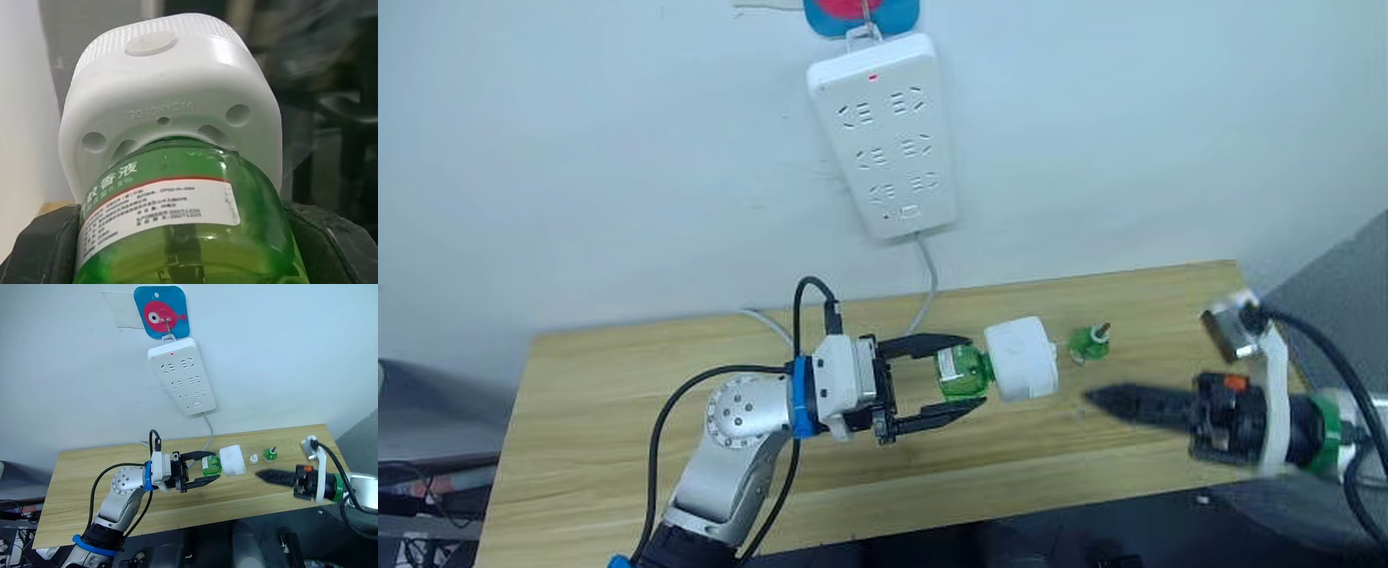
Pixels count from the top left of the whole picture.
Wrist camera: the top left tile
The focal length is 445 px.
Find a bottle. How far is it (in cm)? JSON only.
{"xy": [188, 268], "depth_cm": 6.7}
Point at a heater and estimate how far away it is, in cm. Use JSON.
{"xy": [172, 96], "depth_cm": 9.3}
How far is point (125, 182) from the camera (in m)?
0.078
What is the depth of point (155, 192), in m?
0.073
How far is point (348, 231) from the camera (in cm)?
7.4
